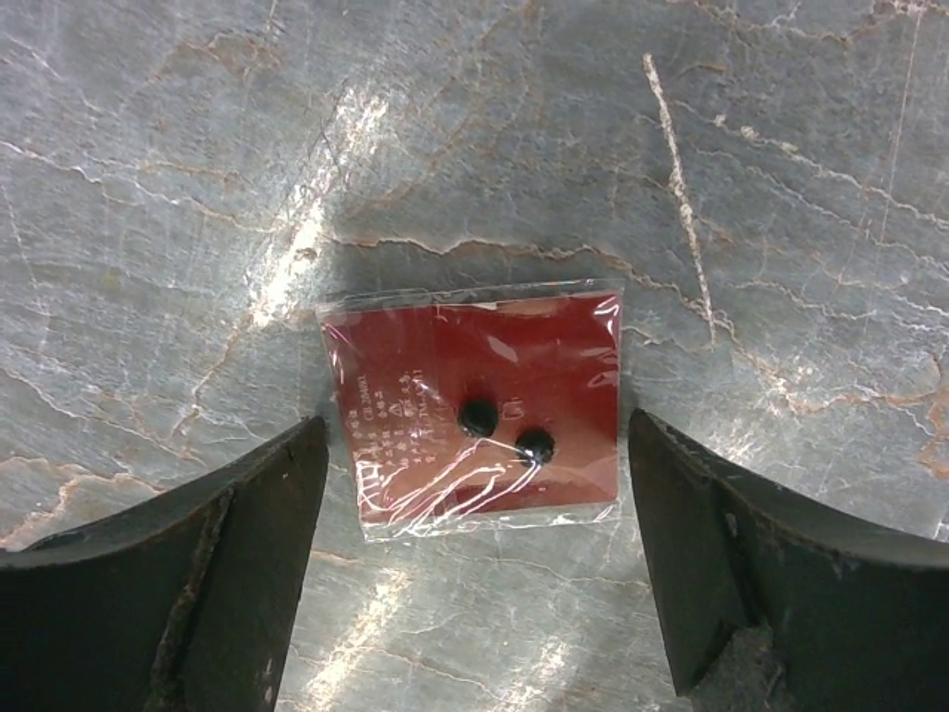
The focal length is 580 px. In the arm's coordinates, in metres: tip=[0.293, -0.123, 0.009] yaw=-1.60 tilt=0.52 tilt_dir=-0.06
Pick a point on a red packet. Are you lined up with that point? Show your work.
Red packet: at (539, 356)
Going straight down, the gripper lands at: (474, 433)
Gap right in the image ≈ 0.015 m
Gap up in the image ≈ 0.020 m
Image right, in the arm's axes = (cos(yaw), sin(yaw)) = (cos(-1.60), sin(-1.60)) = (-0.029, -1.000)
Image up, in the arm's axes = (-sin(yaw), cos(yaw)) = (1.000, -0.029)
Move = gap right × image right + gap up × image up = 0.015 × (-0.029, -1.000) + 0.020 × (1.000, -0.029) = (0.020, -0.016) m
Target = tip + move = (0.293, -0.123) + (0.020, -0.016) = (0.313, -0.139) m
Length of the move = √(0.020² + (-0.016)²) = 0.026 m
Lined up (within 0.02 m)? 0.026 ≥ 0.02, so no
